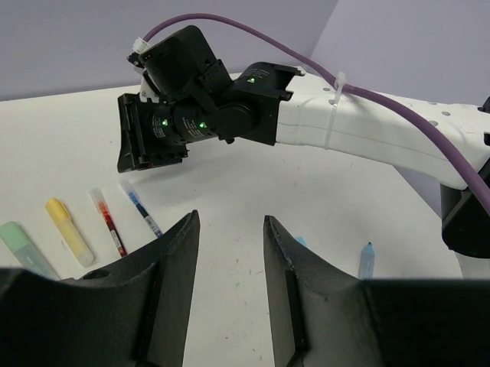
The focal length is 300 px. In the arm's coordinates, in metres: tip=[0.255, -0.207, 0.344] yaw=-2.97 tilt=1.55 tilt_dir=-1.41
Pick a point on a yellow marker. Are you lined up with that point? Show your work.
Yellow marker: at (57, 210)
Where the gripper would land if lowered straight down: (167, 344)
Gap right in the picture ~ -0.190 m
Gap up in the picture ~ 0.161 m
Picture right, in the arm's axes = (cos(yaw), sin(yaw)) = (cos(-2.97), sin(-2.97)) = (-0.985, -0.171)
Picture up, in the arm's axes = (-sin(yaw), cos(yaw)) = (0.171, -0.985)
Move = gap right * picture right + gap up * picture up = -0.190 * (-0.985, -0.171) + 0.161 * (0.171, -0.985) = (0.215, -0.126) m
Target = tip + move = (0.255, -0.207) + (0.215, -0.126) = (0.470, -0.333) m
Length of the move = sqrt(0.215**2 + (-0.126)**2) = 0.249 m
Lined up (within 0.02 m)? 0.249 >= 0.02, so no
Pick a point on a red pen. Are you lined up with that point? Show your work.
Red pen: at (96, 194)
Where the gripper would land if lowered straight down: (167, 344)
Gap right in the picture ~ -0.151 m
Gap up in the picture ~ 0.208 m
Picture right, in the arm's axes = (cos(yaw), sin(yaw)) = (cos(-2.97), sin(-2.97)) = (-0.985, -0.171)
Picture up, in the arm's axes = (-sin(yaw), cos(yaw)) = (0.171, -0.985)
Move = gap right * picture right + gap up * picture up = -0.151 * (-0.985, -0.171) + 0.208 * (0.171, -0.985) = (0.184, -0.179) m
Target = tip + move = (0.255, -0.207) + (0.184, -0.179) = (0.439, -0.386) m
Length of the move = sqrt(0.184**2 + (-0.179)**2) = 0.257 m
Lined up (within 0.02 m)? 0.257 >= 0.02, so no
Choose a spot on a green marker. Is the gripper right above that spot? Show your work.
Green marker: at (17, 241)
Where the gripper would land if lowered straight down: (167, 344)
Gap right in the picture ~ -0.221 m
Gap up in the picture ~ 0.108 m
Picture right, in the arm's axes = (cos(yaw), sin(yaw)) = (cos(-2.97), sin(-2.97)) = (-0.985, -0.171)
Picture up, in the arm's axes = (-sin(yaw), cos(yaw)) = (0.171, -0.985)
Move = gap right * picture right + gap up * picture up = -0.221 * (-0.985, -0.171) + 0.108 * (0.171, -0.985) = (0.236, -0.069) m
Target = tip + move = (0.255, -0.207) + (0.236, -0.069) = (0.491, -0.276) m
Length of the move = sqrt(0.236**2 + (-0.069)**2) = 0.246 m
Lined up (within 0.02 m)? 0.246 >= 0.02, so no
